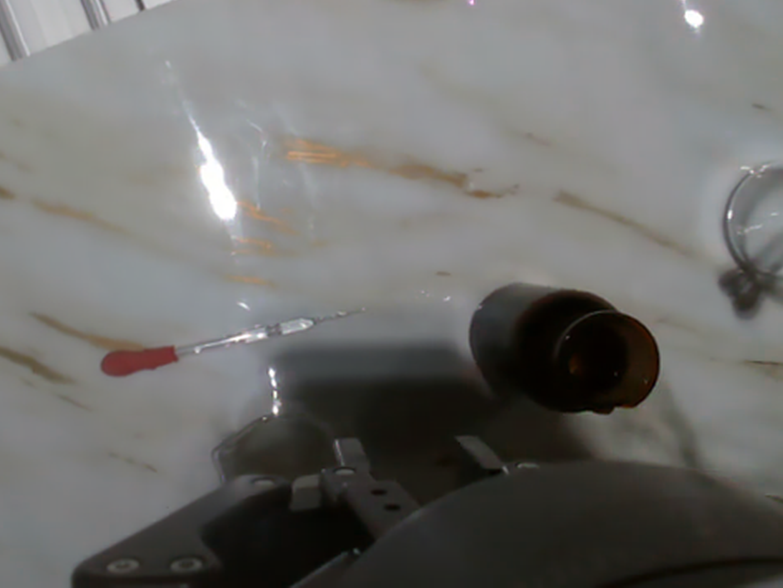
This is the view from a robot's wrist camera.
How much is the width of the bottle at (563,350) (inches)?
About 2.1 inches.
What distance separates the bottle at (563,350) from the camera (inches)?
About 12.1 inches.
